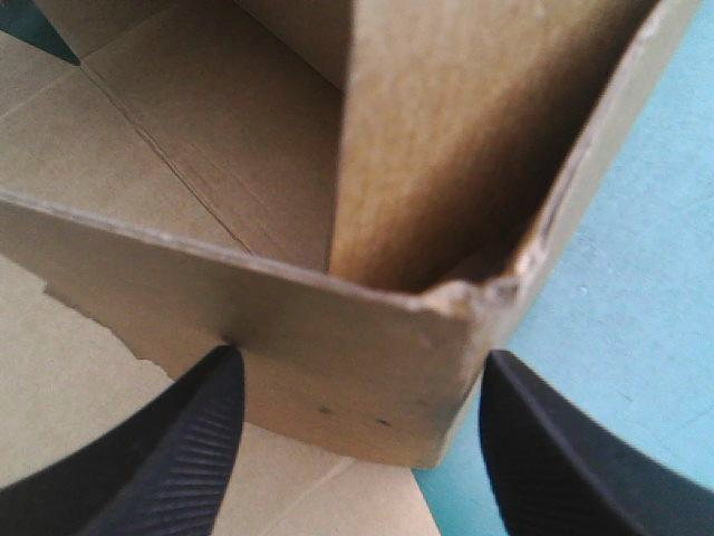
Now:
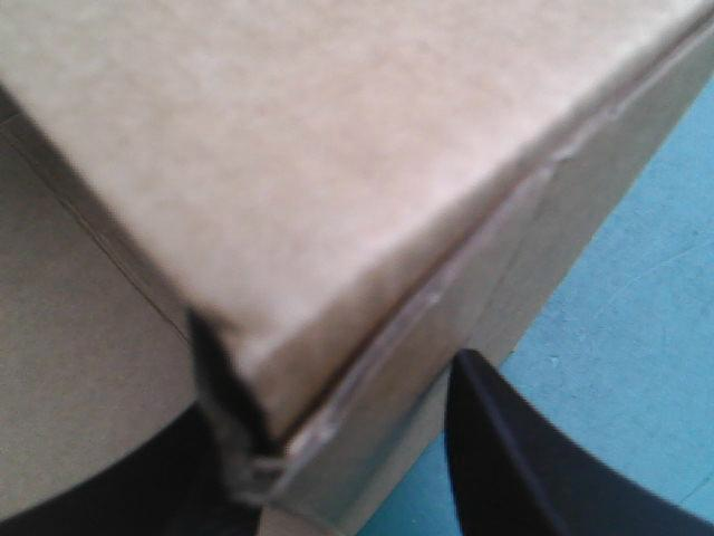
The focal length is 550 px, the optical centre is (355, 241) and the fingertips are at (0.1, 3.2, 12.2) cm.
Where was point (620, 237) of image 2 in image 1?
[649, 182]
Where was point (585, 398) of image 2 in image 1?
[611, 324]
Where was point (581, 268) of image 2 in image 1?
[611, 209]
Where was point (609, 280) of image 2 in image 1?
[637, 221]
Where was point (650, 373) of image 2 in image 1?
[672, 305]
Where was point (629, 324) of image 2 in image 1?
[655, 261]
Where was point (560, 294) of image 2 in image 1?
[591, 231]
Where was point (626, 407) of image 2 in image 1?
[649, 333]
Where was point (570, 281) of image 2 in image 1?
[600, 221]
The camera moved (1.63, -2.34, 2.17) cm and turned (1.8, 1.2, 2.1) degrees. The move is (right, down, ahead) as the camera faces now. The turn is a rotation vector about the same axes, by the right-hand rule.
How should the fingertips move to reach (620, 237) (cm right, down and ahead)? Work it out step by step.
Match in image 1: (649, 182)
Lens distortion: small
Without the rotation = (649, 182) rotated by (-1.8, -1.2, -2.1) degrees = (631, 190)
Disparity in y = 190 - 237 = -47 px
Pixels from centre = 190 - 241 = -51 px
Depth = (focal length × move down - pixels from centre × move ahead) / disparity = (550 × (-2.34) - (-51) × 2.17) / (-47) = (-1287 - (-110.67)) / (-47) = -1176.33 / (-47) = 25.0 cm
Right of the camera = (x - centre x) × depth / focal length = (620 - 355) × 25.0 / 550 = 12.0 cm
Down from the camera = (y - centre y) × depth / focal length = (237 - 241) × 25.0 / 550 = -0.2 cm
Offset = (right, down, depth) - fingertips = (12.0, -0.2, 25.0) - (0.1, 3.2, 12.2) = (11.9, -3.4, 12.8) cm
Between the fingers? no
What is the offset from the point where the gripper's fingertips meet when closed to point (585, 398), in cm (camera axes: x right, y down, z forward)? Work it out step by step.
Match in image 1: (611, 324)
Lens distortion: small
Without the rotation = (611, 324) rotated by (-1.8, -1.2, -2.1) degrees = (602, 332)
Disparity in y = 332 - 398 = -66 px
Pixels from centre = 332 - 241 = 91 px
Depth = (focal length × move down - pixels from centre × move ahead) / disparity = (550 × (-2.34) - 91 × 2.17) / (-66) = (-1287 - 197.47) / (-66) = -1484.47 / (-66) = 22.5 cm
Right of the camera ≈ 9.3 cm
Down from the camera ≈ 6.3 cm
Offset = (right, down, depth) - fingertips = (9.3, 6.3, 22.5) - (0.1, 3.2, 12.2) = (9.2, 3.1, 10.3) cm
Between the fingers? no
